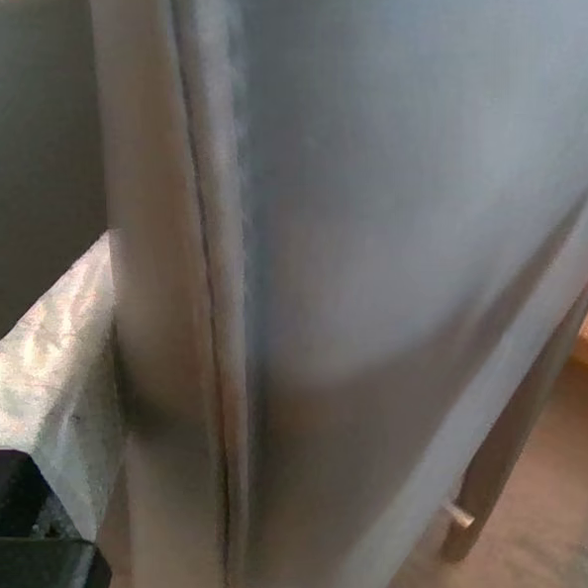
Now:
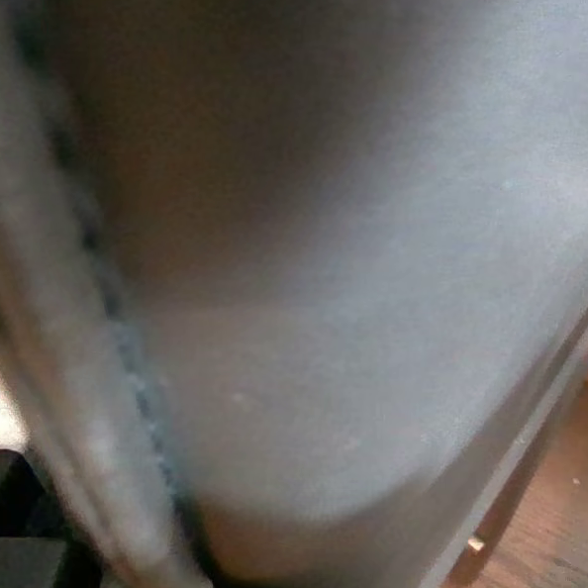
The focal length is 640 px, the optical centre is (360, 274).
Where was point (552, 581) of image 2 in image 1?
[579, 570]
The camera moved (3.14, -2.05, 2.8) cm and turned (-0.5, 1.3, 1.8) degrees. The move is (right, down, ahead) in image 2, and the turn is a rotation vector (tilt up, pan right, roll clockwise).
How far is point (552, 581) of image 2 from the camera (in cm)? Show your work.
Same point in image 1: (579, 570)
Lens distortion: small
Corrected for the turn = (579, 570) rotated by (0.5, -1.3, -1.8) degrees = (571, 554)
Parallax in y = 554 - 581 = -27 px
Pixels from centre = 554 - 274 = 280 px
Depth = (focal length × move down - pixels from centre × move ahead) / parallax = (640 × (-2.05) - 280 × 2.8) / (-27) = (-1312 - 784) / (-27) = -2096 / (-27) = 77.6 cm
